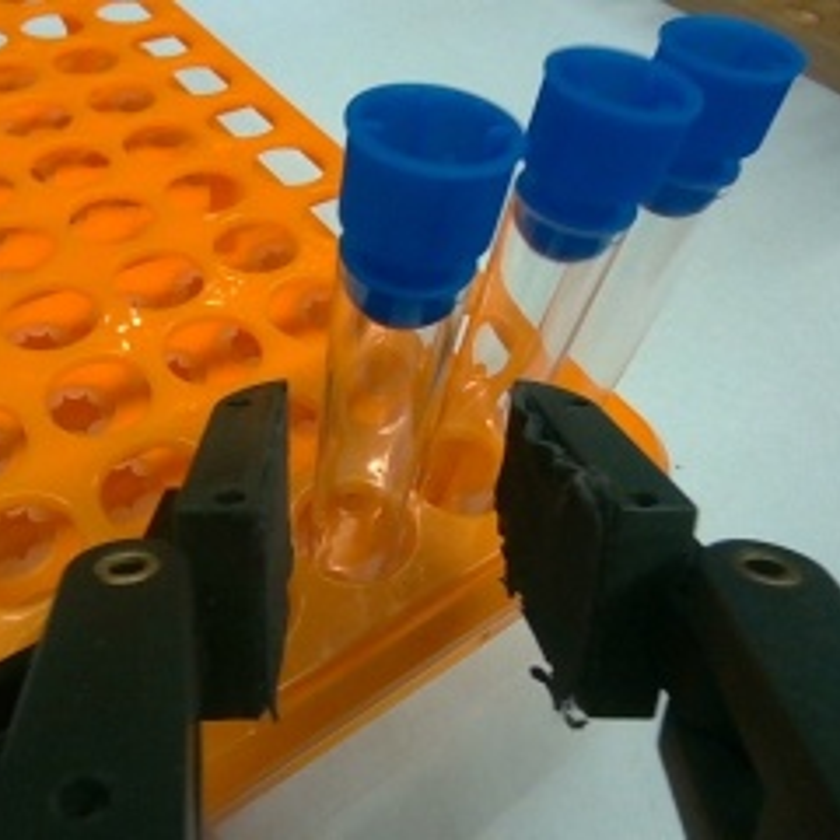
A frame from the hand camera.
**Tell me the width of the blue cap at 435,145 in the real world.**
1.4cm

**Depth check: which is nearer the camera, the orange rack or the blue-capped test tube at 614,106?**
the blue-capped test tube

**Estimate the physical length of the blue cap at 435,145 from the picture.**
2.2cm

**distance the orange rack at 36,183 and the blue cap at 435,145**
13.0cm

